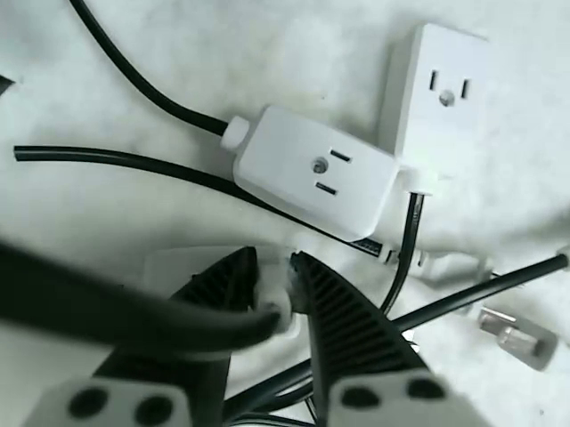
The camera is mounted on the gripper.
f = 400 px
In this image, the depth of the surface at <415, 173> is roughly 131 millimetres.
Looking through the camera, the surface at <252, 218> is about 138 millimetres away.
The segment joining the surface at <312, 168> and the surface at <451, 74> has a length of 54 millimetres.
The range from the camera to the surface at <166, 241> is 135 millimetres.
The z-distance from the camera to the surface at <235, 58> is 137 millimetres.
The distance from the surface at <166, 241> to the surface at <367, 231> is 66 millimetres.
